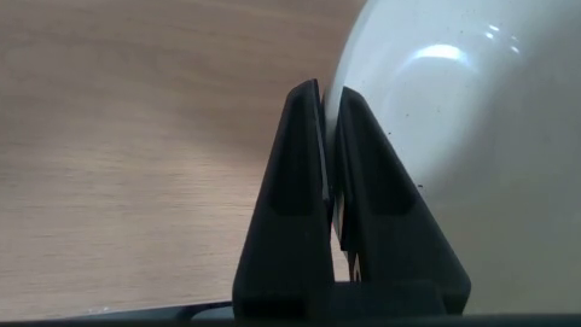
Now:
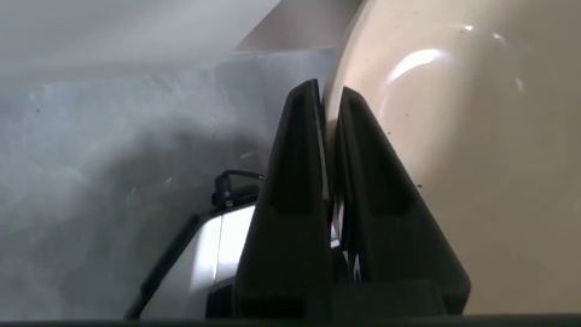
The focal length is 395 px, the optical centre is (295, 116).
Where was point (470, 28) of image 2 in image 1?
moved
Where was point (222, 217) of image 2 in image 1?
out of view
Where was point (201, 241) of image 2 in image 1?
out of view
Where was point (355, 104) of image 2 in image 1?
on the gripper
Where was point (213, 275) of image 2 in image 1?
out of view
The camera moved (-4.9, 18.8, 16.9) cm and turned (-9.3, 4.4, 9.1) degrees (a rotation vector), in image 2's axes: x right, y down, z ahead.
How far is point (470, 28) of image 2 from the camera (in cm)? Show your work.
In image 1: it moved, so can't triangulate
Depth ≈ 15.5 cm
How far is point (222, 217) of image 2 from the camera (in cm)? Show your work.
In image 1: out of view, so can't triangulate
Depth ≈ 54.7 cm
